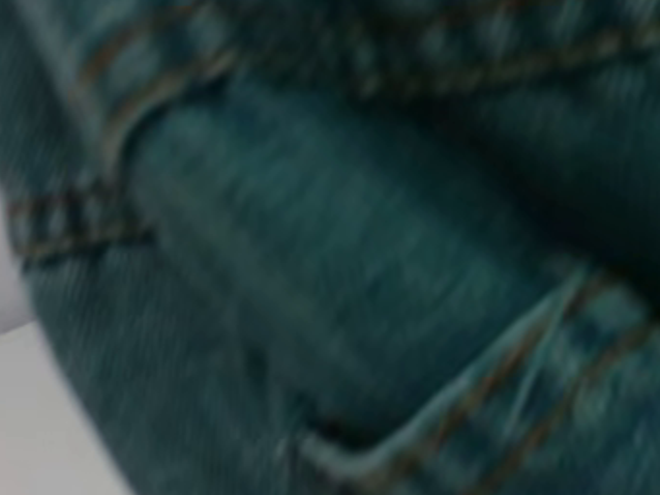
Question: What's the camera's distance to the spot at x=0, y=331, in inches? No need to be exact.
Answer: ~41 in

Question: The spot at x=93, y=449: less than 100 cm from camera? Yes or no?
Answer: Yes

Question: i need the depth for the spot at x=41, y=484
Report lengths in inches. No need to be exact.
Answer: ~25 in

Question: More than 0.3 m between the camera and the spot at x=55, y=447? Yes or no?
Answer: Yes

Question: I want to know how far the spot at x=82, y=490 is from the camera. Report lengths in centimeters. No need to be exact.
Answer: ~62 cm

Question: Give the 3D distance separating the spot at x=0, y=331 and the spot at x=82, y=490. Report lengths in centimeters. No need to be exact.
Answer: ~45 cm

